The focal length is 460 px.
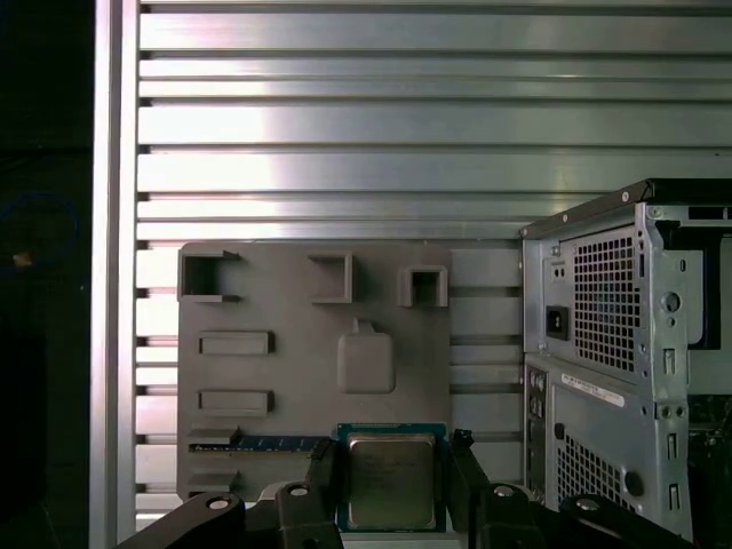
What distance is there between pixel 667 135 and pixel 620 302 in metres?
0.215

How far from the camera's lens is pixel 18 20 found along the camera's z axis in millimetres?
1225

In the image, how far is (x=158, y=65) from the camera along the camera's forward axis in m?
0.378

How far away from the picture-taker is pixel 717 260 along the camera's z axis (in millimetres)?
207

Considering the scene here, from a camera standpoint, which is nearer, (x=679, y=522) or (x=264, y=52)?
(x=679, y=522)

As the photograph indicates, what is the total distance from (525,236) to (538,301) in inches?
2.09

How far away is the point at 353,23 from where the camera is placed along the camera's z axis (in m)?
0.378

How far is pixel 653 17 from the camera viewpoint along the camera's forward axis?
1.241ft

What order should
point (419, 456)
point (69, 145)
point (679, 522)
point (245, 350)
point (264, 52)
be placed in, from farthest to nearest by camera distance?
point (69, 145), point (264, 52), point (245, 350), point (679, 522), point (419, 456)

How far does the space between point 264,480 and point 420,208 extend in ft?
0.833

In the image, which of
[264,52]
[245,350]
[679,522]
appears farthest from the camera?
[264,52]

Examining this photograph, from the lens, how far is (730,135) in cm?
37.8

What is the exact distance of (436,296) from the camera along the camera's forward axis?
0.342 m

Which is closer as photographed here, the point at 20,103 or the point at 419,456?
the point at 419,456

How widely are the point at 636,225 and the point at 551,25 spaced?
251mm

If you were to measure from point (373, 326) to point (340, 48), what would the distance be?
0.767 feet

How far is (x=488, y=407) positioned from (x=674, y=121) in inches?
11.29

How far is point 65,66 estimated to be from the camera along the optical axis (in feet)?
4.009

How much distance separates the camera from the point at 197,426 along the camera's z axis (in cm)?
36.2

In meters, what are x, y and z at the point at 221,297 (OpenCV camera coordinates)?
(-0.104, 0.012, 0.328)

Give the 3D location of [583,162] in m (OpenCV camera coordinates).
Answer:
(0.183, -0.098, 0.376)

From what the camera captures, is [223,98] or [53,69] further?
[53,69]

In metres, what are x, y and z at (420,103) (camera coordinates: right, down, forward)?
(0.047, -0.148, 0.378)
